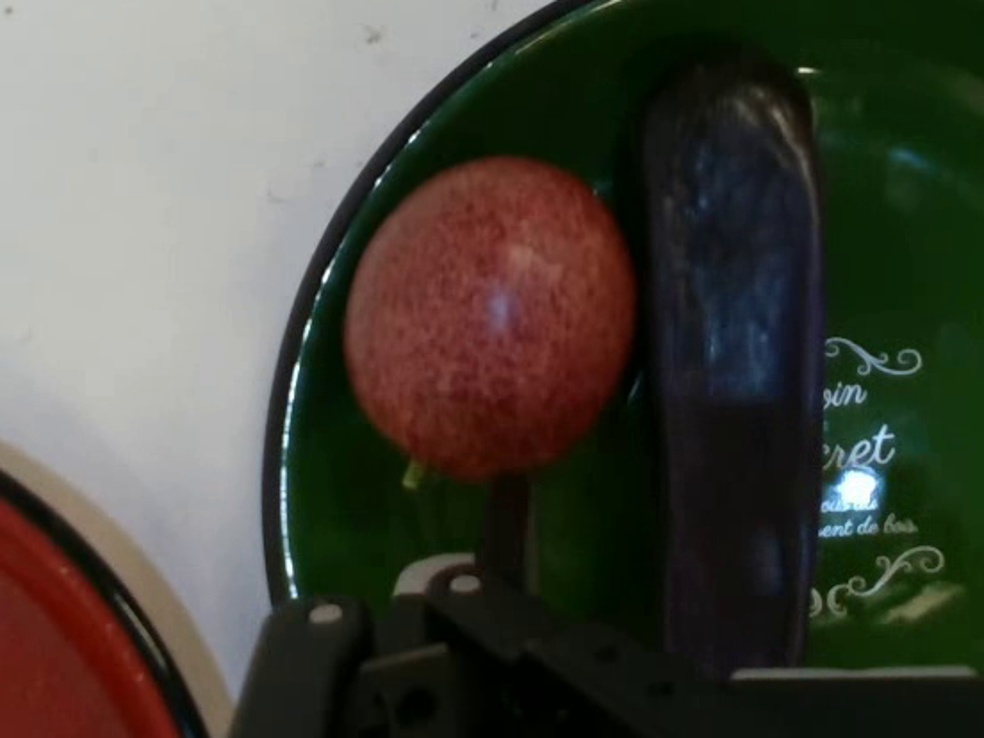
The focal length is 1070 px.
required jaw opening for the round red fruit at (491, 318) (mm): 63
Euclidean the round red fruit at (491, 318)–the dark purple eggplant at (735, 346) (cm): 5.0
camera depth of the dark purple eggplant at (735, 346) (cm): 21.3
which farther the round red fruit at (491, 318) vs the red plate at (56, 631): red plate
